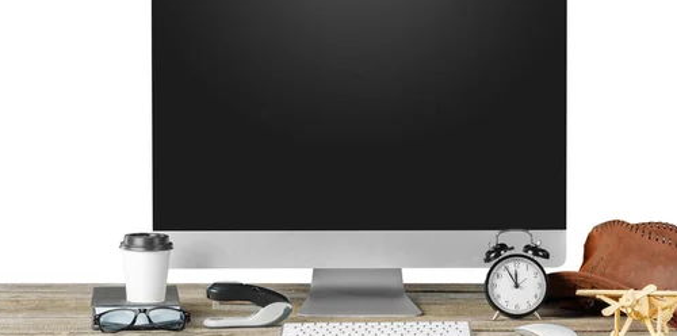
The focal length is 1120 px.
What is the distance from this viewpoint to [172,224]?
285cm

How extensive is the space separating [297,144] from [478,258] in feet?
1.81

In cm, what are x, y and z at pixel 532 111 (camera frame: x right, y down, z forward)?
(50, -14, 286)

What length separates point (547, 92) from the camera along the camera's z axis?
9.40ft

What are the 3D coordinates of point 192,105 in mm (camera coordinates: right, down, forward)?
(-370, -160, 2841)

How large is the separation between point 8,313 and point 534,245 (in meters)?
1.33

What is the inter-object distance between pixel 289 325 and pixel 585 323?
721 millimetres

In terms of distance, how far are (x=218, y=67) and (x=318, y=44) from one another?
0.86 ft

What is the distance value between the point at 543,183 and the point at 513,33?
0.39 m

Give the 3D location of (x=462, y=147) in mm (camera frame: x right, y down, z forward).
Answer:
(317, -54, 2856)

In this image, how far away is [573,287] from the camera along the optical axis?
284 centimetres

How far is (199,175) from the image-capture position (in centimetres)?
285

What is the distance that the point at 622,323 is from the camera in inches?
107

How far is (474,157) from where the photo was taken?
286cm

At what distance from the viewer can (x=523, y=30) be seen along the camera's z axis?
9.39 feet

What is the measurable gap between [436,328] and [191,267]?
26.8 inches

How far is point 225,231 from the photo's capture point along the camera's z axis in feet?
9.36

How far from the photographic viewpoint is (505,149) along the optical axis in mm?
2864
